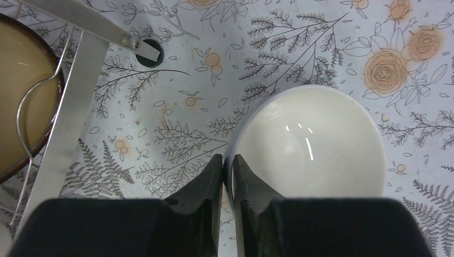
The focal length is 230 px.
Sideways, where's the white bowl at (308, 143) compared to the fingertips? Report lengths in centimetres. No need to be exact. Use a full sentence. Taken left-right from the claw, the white bowl at (308, 143) is located 6 centimetres to the right.
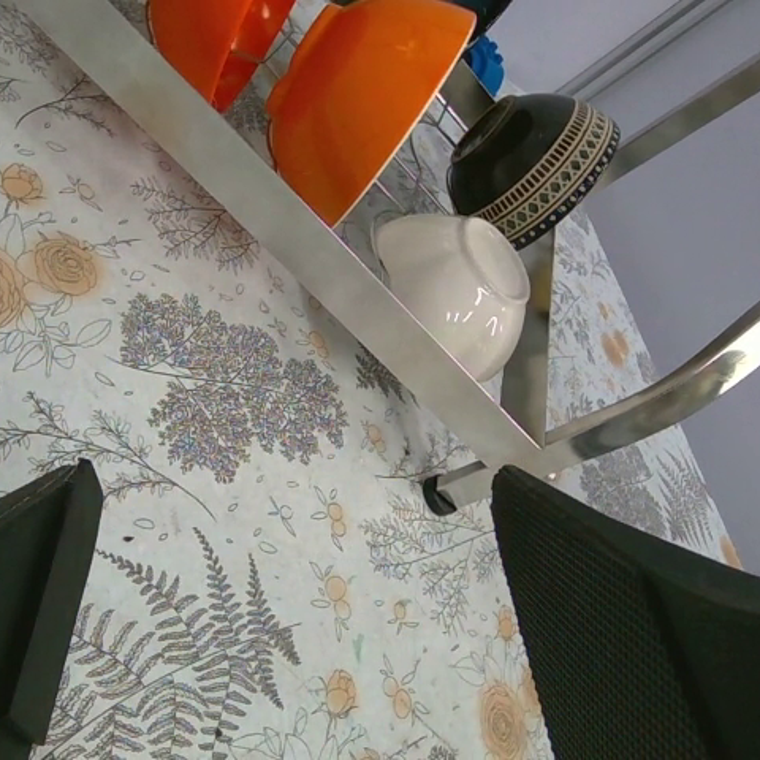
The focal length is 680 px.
Sideways, where's the orange bowl at (382, 46) compared to the fingertips? Report lengths in centimetres. No need to be exact. Use a full sentence. Taken left-right from the claw, the orange bowl at (382, 46) is located 4 centimetres to the right.
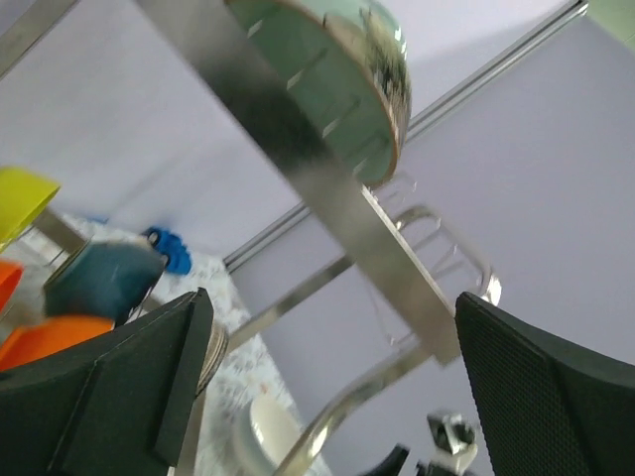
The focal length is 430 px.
Sideways, where's the orange bowl at (40, 341) compared to the fingertips? Report lengths in centimetres. No need to be exact. Use a full sentence. Taken left-right from the claw, the orange bowl at (40, 341) is located 21 centimetres to the left.
